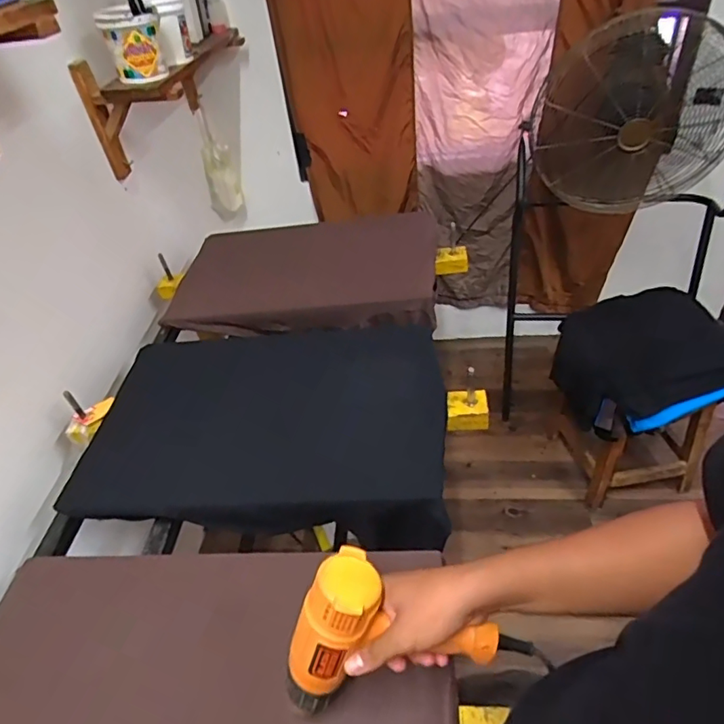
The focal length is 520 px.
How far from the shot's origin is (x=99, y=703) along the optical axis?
60.1 centimetres

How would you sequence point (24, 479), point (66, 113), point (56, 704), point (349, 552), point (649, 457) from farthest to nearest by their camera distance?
point (649, 457) > point (66, 113) > point (24, 479) > point (56, 704) > point (349, 552)

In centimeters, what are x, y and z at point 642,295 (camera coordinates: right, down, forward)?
(81.4, -19.2, 152.1)

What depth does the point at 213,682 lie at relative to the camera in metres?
0.64

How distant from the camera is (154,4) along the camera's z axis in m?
1.12

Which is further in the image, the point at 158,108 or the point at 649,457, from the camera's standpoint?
the point at 649,457

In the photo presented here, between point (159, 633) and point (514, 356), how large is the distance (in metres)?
1.82

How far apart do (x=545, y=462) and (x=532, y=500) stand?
0.15 m

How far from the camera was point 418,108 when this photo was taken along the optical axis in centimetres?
170.2

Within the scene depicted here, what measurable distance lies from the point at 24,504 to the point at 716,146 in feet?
6.25

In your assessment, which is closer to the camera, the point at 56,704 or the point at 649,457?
the point at 56,704

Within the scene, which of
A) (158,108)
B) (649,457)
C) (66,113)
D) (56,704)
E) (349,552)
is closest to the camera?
(349,552)

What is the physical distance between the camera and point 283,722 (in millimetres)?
615

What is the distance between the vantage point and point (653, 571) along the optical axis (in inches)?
17.44

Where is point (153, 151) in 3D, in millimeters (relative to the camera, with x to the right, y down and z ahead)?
(-560, -566, 1411)

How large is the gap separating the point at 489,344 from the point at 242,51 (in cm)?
143.3

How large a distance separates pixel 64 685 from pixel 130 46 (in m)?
1.14

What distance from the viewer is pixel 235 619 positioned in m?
0.69

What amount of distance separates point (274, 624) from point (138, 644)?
0.546 feet

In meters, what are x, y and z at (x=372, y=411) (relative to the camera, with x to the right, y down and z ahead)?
(0.020, 0.096, 1.014)

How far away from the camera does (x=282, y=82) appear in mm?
1666

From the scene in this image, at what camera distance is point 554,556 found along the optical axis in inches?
18.45

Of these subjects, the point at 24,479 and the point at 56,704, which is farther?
the point at 24,479
